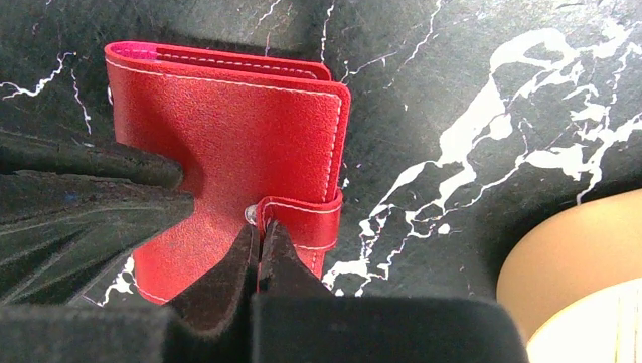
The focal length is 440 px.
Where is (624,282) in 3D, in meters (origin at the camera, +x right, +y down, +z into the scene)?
(0.076, 0.025, 0.116)

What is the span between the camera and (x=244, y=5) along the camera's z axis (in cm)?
13.2

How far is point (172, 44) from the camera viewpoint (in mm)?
140

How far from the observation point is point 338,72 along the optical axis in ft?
0.459

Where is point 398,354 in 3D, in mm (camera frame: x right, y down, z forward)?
(5, 12, 32)

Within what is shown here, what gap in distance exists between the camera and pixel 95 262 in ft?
0.413

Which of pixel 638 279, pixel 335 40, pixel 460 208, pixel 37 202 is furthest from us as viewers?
pixel 460 208

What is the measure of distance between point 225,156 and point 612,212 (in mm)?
120

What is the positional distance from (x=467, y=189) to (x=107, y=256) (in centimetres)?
12.1

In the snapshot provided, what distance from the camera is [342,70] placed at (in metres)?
0.140

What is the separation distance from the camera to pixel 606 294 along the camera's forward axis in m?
0.119

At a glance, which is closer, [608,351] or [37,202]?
[37,202]

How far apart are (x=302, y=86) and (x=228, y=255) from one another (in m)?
0.054

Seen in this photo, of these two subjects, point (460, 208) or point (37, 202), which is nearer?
point (37, 202)

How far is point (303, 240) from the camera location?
15.2cm

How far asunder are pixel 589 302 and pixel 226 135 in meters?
0.112

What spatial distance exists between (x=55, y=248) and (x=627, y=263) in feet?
0.487

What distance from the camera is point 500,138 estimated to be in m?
0.146

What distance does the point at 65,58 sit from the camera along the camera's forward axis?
0.146 meters

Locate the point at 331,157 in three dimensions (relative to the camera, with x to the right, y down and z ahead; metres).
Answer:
(0.003, -0.008, 0.138)

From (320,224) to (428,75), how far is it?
0.059 metres

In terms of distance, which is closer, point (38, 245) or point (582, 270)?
point (38, 245)

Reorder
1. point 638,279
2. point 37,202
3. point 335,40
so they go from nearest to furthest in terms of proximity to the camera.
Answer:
point 37,202 → point 638,279 → point 335,40
